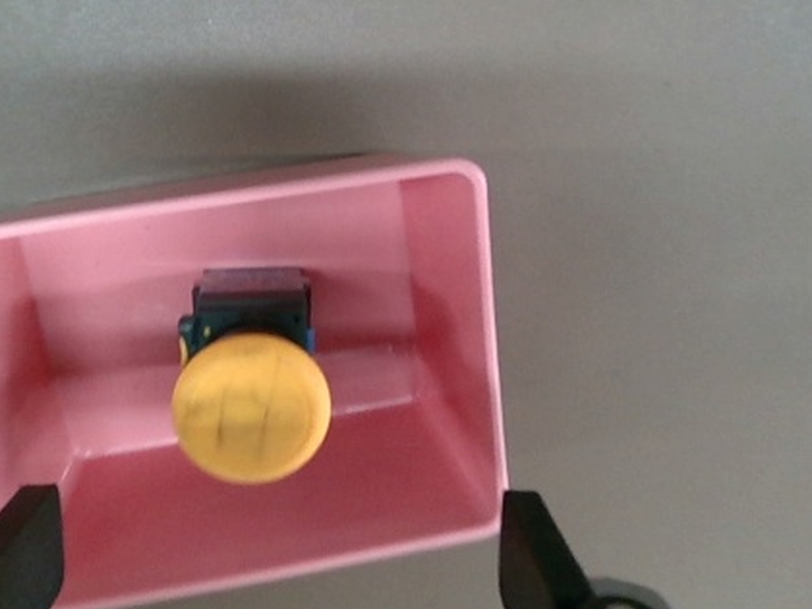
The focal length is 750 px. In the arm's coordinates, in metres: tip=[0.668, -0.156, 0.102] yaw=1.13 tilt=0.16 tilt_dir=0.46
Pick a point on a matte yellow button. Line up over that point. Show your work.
Matte yellow button: at (252, 403)
Spot straight below the gripper: (282, 462)
Offset right in the image ≈ -0.006 m
Offset up in the image ≈ 0.016 m
Image right, in the arm's axes = (cos(yaw), sin(yaw)) = (cos(1.13), sin(1.13)) = (0.427, 0.904)
Image up, in the arm's axes = (-sin(yaw), cos(yaw)) = (-0.904, 0.427)
Move = offset right × image right + offset up × image up = -0.006 × (0.427, 0.904) + 0.016 × (-0.904, 0.427) = (-0.017, 0.001) m
Goal = tip + move = (0.668, -0.156) + (-0.017, 0.001) = (0.651, -0.155) m
Distance to move = √((-0.017)² + 0.001²) = 0.017 m
Lined up to begin with (within 0.02 m)? 0.017 < 0.02, so yes
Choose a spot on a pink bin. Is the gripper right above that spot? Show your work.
Pink bin: at (37, 319)
Spot straight below the gripper: (282, 462)
Offset right in the image ≈ -0.076 m
Offset up in the image ≈ 0.015 m
Image right, in the arm's axes = (cos(yaw), sin(yaw)) = (cos(1.13), sin(1.13)) = (0.427, 0.904)
Image up, in the arm's axes = (-sin(yaw), cos(yaw)) = (-0.904, 0.427)
Move = offset right × image right + offset up × image up = -0.076 × (0.427, 0.904) + 0.015 × (-0.904, 0.427) = (-0.046, -0.062) m
Goal = tip + move = (0.668, -0.156) + (-0.046, -0.062) = (0.622, -0.218) m
Distance to move = √((-0.046)² + (-0.062)²) = 0.077 m
Lined up (within 0.02 m)? 0.077 ≥ 0.02, so no
